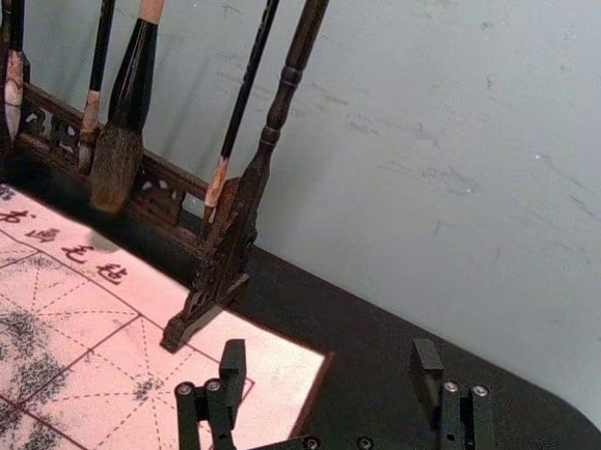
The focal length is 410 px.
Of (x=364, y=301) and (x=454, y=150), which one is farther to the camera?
(x=364, y=301)

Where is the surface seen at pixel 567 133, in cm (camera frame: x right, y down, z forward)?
(22.2, -7.7, 33.2)

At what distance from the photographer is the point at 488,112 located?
34.6cm

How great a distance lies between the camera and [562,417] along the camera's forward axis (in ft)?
1.23

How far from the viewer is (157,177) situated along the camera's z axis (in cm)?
31.6

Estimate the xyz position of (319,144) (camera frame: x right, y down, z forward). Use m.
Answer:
(0.018, -0.079, 0.400)

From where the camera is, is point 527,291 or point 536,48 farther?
point 527,291

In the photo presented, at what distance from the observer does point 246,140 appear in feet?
1.38

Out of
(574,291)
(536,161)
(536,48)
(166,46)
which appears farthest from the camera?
(166,46)

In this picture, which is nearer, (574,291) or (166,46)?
(574,291)

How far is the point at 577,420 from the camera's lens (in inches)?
14.88

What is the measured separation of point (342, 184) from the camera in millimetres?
404

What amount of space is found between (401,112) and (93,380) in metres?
0.32

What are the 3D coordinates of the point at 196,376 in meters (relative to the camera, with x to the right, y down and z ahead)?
(-0.071, 0.104, 0.281)

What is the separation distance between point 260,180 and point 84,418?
17.3cm

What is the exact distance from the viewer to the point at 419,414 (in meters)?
0.32

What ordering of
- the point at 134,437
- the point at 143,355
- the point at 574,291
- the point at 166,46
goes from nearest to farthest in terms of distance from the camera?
1. the point at 134,437
2. the point at 143,355
3. the point at 574,291
4. the point at 166,46

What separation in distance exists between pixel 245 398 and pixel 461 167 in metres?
0.27

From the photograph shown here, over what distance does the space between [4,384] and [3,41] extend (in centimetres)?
26.6

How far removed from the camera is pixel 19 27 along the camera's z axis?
31.2 centimetres

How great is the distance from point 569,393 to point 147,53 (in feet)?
1.58

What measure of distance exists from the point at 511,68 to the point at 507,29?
0.102 ft

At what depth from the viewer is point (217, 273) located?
0.979 ft
